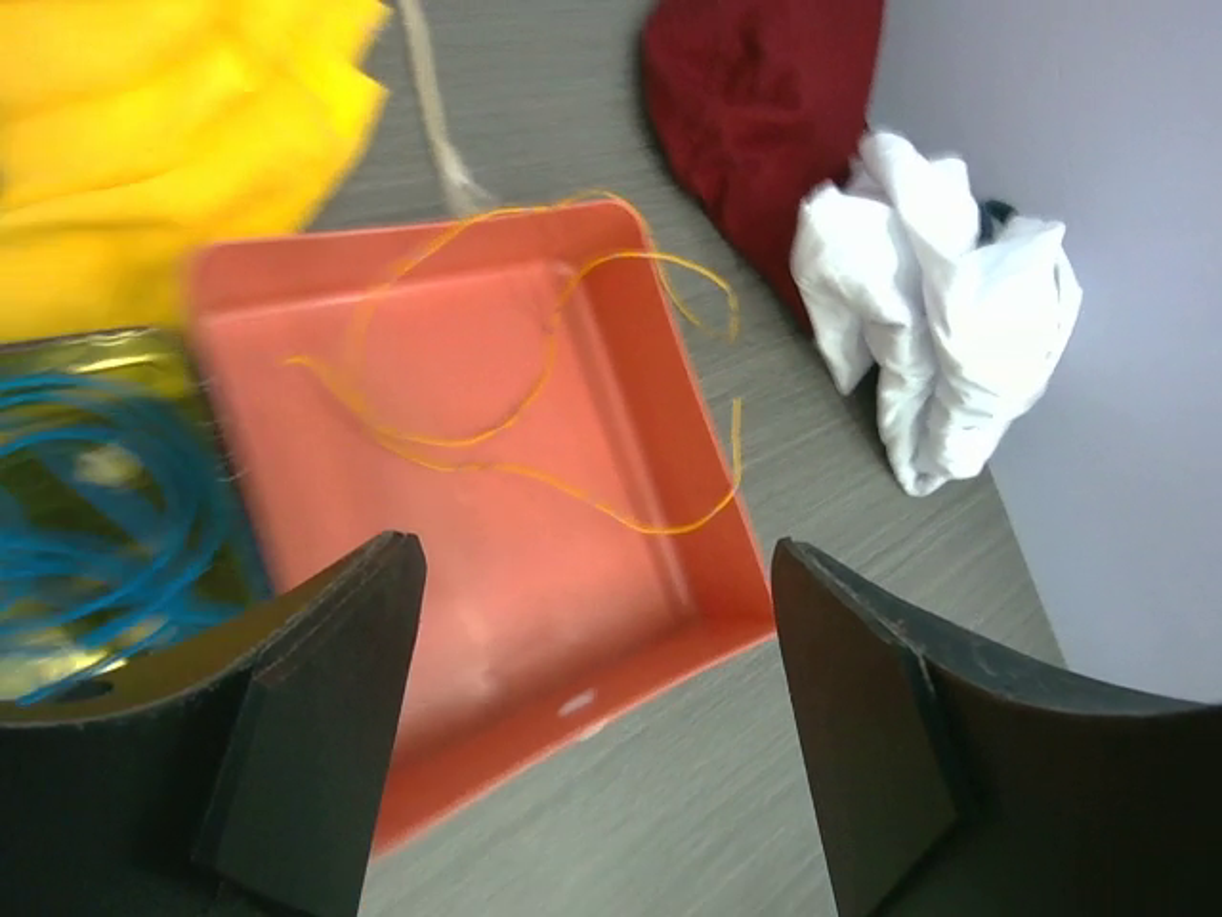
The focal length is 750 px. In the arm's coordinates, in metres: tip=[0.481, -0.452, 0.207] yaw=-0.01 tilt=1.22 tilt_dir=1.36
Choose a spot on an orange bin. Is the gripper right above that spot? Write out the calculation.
Orange bin: at (562, 616)
Where the gripper would land: (384, 619)
Offset right in the image: about 0.079 m
Offset up in the image: about 0.005 m
Image right, in the arm's axes = (cos(yaw), sin(yaw)) = (cos(-0.01), sin(-0.01)) = (1.000, -0.010)
Image up, in the arm's axes = (-sin(yaw), cos(yaw)) = (0.010, 1.000)
Move = offset right * image right + offset up * image up = 0.079 * (1.000, -0.010) + 0.005 * (0.010, 1.000) = (0.079, 0.004) m
Goal = tip + move = (0.481, -0.452) + (0.079, 0.004) = (0.560, -0.448) m
Distance to move = sqrt(0.079^2 + 0.004^2) = 0.079 m
Lined up (within 0.02 m)? 0.079 >= 0.02, so no
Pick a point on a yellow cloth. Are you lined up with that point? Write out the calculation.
Yellow cloth: at (172, 125)
Where the gripper would land: (384, 619)
Offset right in the image: about -0.098 m
Offset up in the image: about 0.160 m
Image right, in the arm's axes = (cos(yaw), sin(yaw)) = (cos(-0.01), sin(-0.01)) = (1.000, -0.010)
Image up, in the arm's axes = (-sin(yaw), cos(yaw)) = (0.010, 1.000)
Move = offset right * image right + offset up * image up = -0.098 * (1.000, -0.010) + 0.160 * (0.010, 1.000) = (-0.096, 0.161) m
Goal = tip + move = (0.481, -0.452) + (-0.096, 0.161) = (0.385, -0.291) m
Distance to move = sqrt((-0.096)^2 + 0.161^2) = 0.187 m
Lined up (within 0.02 m)? 0.187 >= 0.02, so no
